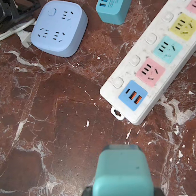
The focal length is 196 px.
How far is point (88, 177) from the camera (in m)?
0.312
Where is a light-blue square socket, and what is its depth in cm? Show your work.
Position in the image: (59, 29)
Endpoints: (49, 53), (70, 2)
Apparent span = sqrt((70 - 49)^2 + (53 - 2)^2) = 55 px
Real span ≈ 10.3 cm
Depth = focal length * real span / apparent span = 196 * 10.3 / 55 = 36.7 cm
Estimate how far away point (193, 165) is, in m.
0.276
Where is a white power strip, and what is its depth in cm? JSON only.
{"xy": [174, 30], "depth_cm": 30.3}
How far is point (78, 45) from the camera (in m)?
0.382
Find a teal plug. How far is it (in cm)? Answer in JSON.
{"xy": [122, 168], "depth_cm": 8.6}
